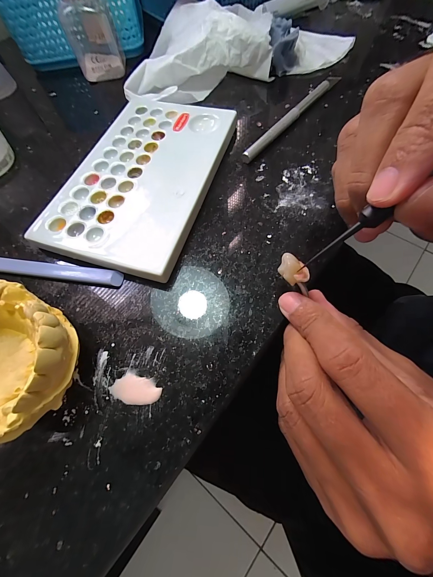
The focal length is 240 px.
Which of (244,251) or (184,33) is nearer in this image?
(244,251)

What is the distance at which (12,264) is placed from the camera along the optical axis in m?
0.145

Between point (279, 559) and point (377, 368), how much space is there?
925mm

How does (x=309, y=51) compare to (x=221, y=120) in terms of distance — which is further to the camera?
(x=309, y=51)

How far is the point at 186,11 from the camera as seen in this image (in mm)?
221

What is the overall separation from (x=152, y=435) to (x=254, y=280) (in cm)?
9.2

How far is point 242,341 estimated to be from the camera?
0.397 ft

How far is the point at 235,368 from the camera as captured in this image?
4.56 inches

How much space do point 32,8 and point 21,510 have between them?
38.3 centimetres

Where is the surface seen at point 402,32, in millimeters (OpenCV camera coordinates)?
(196, -271, 249)

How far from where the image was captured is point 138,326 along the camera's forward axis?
5.03 inches

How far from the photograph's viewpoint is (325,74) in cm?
22.8

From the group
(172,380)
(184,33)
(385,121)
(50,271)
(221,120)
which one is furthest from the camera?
(184,33)

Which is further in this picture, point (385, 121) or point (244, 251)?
point (244, 251)

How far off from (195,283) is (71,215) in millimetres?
92

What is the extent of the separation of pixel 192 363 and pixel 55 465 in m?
0.071

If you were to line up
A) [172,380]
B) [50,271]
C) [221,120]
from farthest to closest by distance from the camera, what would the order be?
[221,120] > [50,271] > [172,380]

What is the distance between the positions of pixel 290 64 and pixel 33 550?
1.204 feet

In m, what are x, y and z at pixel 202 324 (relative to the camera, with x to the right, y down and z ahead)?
(-0.008, 0.019, 0.127)

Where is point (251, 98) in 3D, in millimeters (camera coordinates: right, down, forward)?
(34, -188, 233)

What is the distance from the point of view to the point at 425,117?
0.234 feet

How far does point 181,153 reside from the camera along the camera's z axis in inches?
6.81

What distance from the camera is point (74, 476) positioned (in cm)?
10.1
